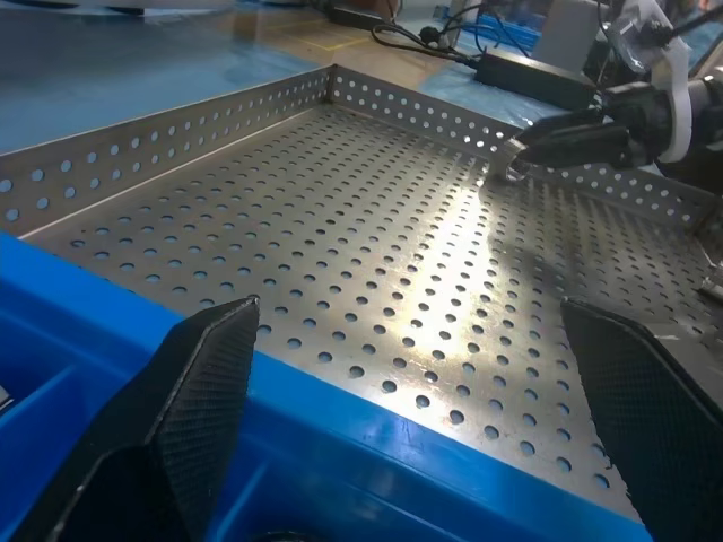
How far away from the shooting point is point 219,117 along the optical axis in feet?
1.02

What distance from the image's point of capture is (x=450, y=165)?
407 mm

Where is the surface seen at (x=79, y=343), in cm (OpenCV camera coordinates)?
(-7.0, 1.8, 10.9)

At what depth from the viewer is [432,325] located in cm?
21.9

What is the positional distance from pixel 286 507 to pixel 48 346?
74mm

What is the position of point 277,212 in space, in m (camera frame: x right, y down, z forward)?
(-0.052, -0.036, 0.272)

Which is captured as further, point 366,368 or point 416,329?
point 416,329

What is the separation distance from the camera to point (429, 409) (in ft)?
0.58

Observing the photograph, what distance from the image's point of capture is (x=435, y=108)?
446 mm

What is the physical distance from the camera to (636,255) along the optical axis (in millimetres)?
338

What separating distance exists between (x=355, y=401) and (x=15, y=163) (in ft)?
0.63

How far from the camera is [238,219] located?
10.06 inches

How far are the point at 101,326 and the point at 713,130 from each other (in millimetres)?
382

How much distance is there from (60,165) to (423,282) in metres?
0.19

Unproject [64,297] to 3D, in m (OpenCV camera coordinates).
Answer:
(-0.074, 0.007, 0.108)

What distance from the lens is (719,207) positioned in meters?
0.39

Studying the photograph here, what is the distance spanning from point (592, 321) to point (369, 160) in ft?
1.00

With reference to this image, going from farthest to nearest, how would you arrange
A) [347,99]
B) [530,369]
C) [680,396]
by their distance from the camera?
1. [347,99]
2. [530,369]
3. [680,396]

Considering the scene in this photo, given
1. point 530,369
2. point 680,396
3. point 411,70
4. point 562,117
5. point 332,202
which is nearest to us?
point 680,396

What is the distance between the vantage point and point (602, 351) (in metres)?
0.09

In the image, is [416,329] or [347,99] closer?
[416,329]

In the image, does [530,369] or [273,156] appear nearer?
[530,369]

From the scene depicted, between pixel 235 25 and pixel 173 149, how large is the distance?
50.5 cm
